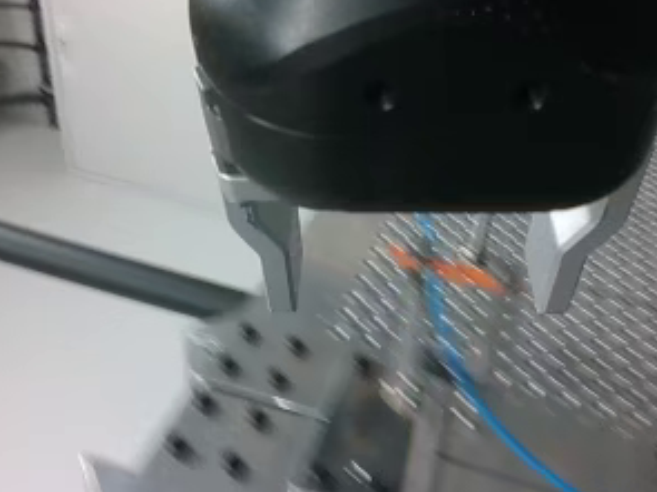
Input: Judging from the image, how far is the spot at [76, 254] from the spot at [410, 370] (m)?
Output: ~0.268 m
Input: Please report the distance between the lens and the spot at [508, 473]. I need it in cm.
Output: ~34.2 cm
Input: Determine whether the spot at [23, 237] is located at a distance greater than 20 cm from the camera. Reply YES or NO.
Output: YES
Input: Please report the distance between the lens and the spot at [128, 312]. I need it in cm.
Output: ~150.7 cm
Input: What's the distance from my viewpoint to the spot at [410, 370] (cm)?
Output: ~39.8 cm
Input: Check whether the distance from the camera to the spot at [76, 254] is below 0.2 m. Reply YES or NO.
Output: NO
